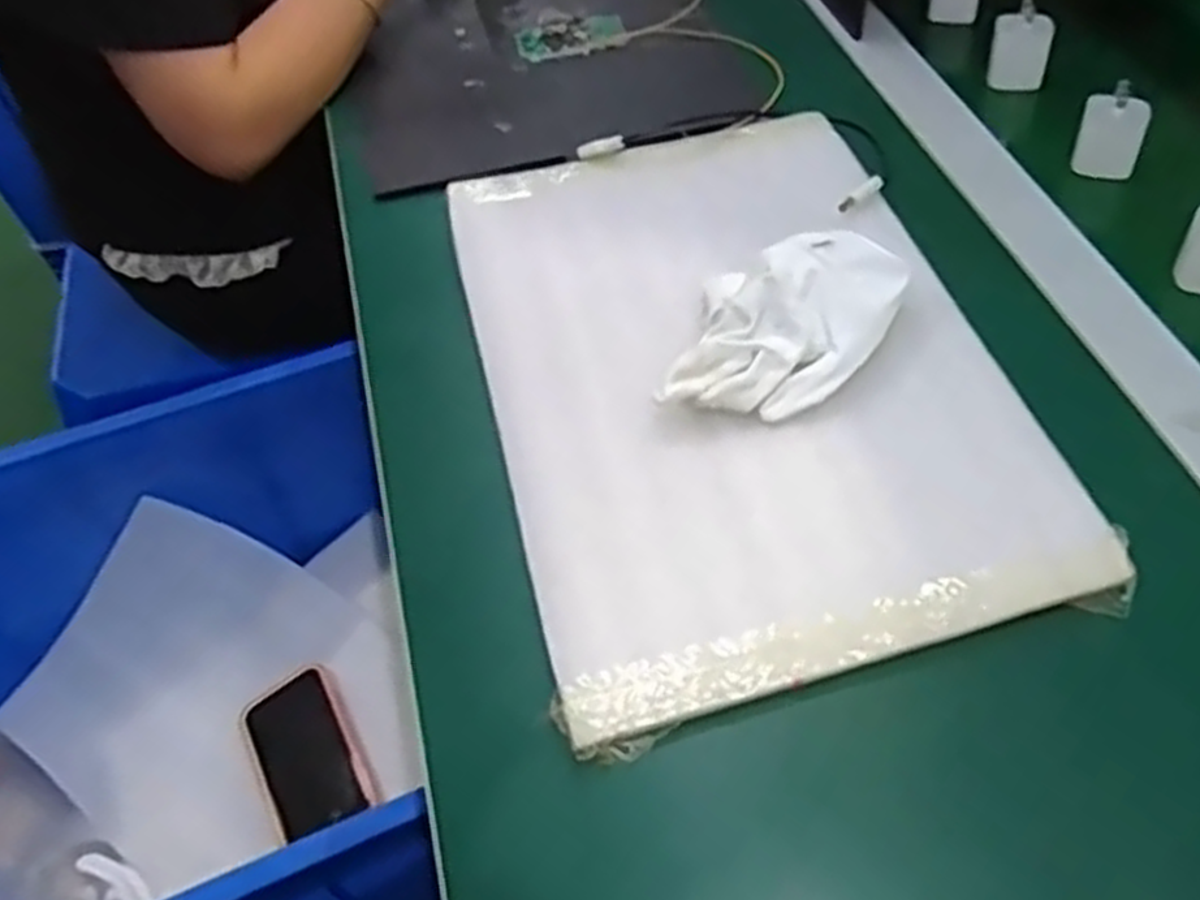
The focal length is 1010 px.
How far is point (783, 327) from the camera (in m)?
0.541
